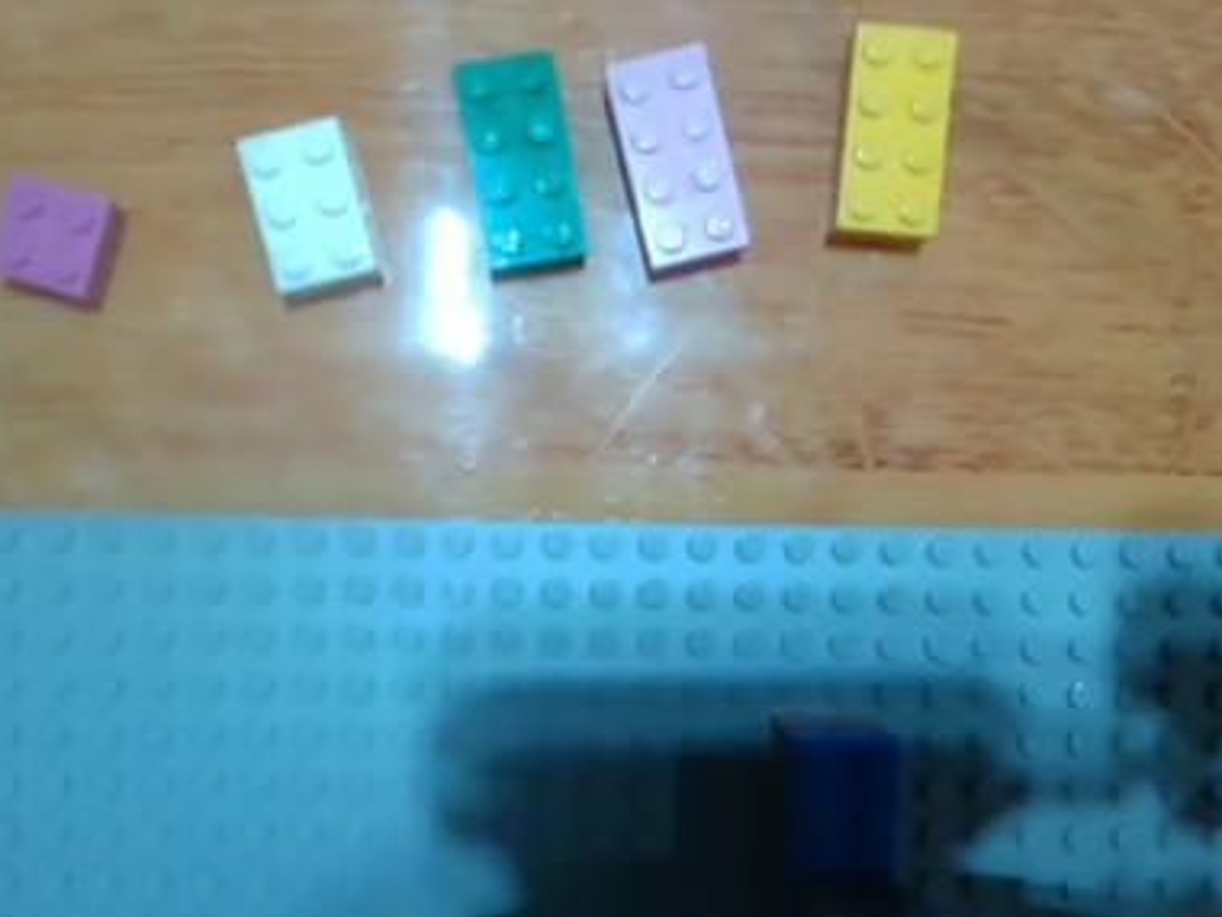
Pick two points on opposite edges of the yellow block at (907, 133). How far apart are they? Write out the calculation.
Actual size ≈ 1.6 cm
Opposite edges: (847, 127), (946, 137)
Size in the image = √((946 − 847)² + (137 − 127)²) = 100 px
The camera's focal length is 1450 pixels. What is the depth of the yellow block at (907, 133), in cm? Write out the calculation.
Depth = focal length × actual size / size in the image = 1450 × 1.6 / 100 = 23.2 cm
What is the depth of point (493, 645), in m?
0.237
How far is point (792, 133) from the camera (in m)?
0.240
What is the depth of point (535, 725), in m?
0.238
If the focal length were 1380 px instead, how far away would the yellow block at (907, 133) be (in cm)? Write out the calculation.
Depth = focal length × actual size / size in the image = 1380 × 1.6 / 100 = 22.1 cm
